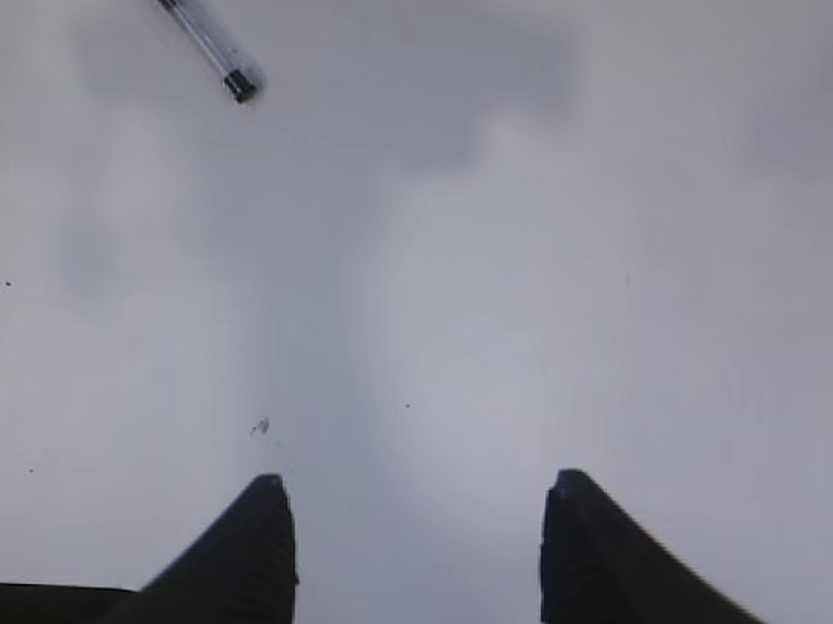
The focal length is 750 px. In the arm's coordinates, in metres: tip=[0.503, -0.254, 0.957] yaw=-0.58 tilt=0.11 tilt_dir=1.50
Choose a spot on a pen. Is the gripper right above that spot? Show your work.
Pen: at (237, 74)
Where the gripper would land: (427, 261)
Offset right in the picture: about -0.065 m
Offset up in the picture: about 0.064 m
Picture right, in the arm's axes = (cos(yaw), sin(yaw)) = (cos(-0.58), sin(-0.58)) = (0.836, -0.548)
Picture up, in the arm's axes = (-sin(yaw), cos(yaw)) = (0.548, 0.836)
Move = offset right * picture right + offset up * picture up = -0.065 * (0.836, -0.548) + 0.064 * (0.548, 0.836) = (-0.019, 0.089) m
Target = tip + move = (0.503, -0.254) + (-0.019, 0.089) = (0.484, -0.165) m
Distance to move = sqrt((-0.019)^2 + 0.089^2) = 0.091 m
Lined up (within 0.02 m)? 0.091 >= 0.02, so no
